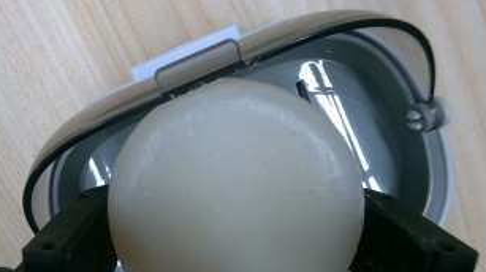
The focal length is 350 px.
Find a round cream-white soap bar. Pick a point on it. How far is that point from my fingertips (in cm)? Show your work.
Where the fingertips would meet: at (227, 206), depth ≈ 11.2 cm
Round cream-white soap bar: at (236, 196), depth ≈ 7.7 cm
Ahead = object depth − fingertip depth = 7.7 − 11.2 = -3.5 cm
Right of the fingertips ≈ -0.1 cm
Down from the fingertips ≈ -0.4 cm
Straight-line distance = √(ahead² + right² + down²) = √((-3.5)² + (-0.1)² + (-0.4)²) = 3.5 cm
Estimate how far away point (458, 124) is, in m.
0.154
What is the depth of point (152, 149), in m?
0.076
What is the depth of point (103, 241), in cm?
8.4
